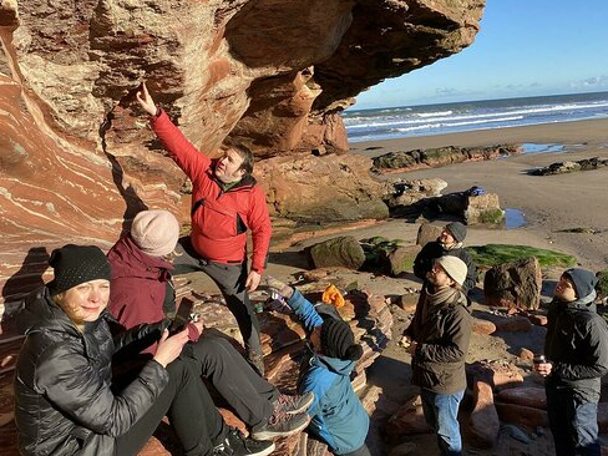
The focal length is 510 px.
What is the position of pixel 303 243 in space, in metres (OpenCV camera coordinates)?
(-0.01, 0.45, 14.71)

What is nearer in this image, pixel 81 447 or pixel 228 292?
pixel 81 447

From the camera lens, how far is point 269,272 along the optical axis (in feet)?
39.6

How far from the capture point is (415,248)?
11.4m

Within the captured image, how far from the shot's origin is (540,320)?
331 inches

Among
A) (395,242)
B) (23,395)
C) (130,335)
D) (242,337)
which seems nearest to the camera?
(23,395)

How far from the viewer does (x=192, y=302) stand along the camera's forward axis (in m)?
7.38

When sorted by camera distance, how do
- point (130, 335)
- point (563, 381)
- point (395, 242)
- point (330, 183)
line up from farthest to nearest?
1. point (330, 183)
2. point (395, 242)
3. point (563, 381)
4. point (130, 335)

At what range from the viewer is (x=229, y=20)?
784cm

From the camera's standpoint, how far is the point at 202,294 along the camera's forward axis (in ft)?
25.7

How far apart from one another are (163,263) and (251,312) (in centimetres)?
143

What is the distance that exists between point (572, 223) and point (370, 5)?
9519 mm

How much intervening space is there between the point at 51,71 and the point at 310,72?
22.9ft

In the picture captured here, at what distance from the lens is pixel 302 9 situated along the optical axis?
8.51m

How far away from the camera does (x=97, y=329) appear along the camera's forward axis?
3.12 meters

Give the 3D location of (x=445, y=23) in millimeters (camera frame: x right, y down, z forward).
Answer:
(3158, -4576, 11119)

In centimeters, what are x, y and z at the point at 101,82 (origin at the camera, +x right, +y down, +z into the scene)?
(-273, -197, 693)

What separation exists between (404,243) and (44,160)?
9535 mm

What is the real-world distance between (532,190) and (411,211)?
5.79m

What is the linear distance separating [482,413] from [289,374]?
87.3 inches

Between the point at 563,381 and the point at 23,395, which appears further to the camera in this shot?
the point at 563,381

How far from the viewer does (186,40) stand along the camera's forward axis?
6.74 m

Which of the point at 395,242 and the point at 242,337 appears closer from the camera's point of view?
the point at 242,337
